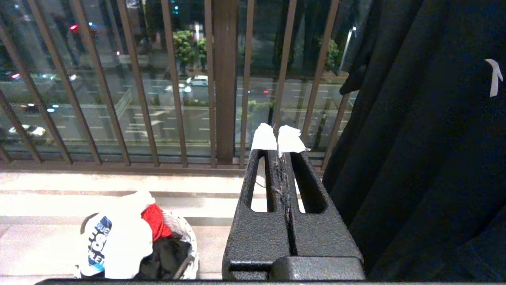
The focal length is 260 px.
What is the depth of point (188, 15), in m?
0.803
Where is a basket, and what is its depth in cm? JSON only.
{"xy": [174, 221], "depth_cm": 84.4}
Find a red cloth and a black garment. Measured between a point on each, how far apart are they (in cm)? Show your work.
Red cloth: pixel (151, 215), depth ≈ 84.5 cm
Black garment: pixel (160, 264), depth ≈ 77.2 cm
Offset across the image ≈ 14.1 cm
Depth offset = 84.5 - 77.2 = 7.3 cm
Straight-line distance = sqrt(offset across the image^2 + depth offset^2) = sqrt(14.1^2 + 7.3^2) = 15.9 cm
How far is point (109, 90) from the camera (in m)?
0.974
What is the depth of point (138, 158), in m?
1.194
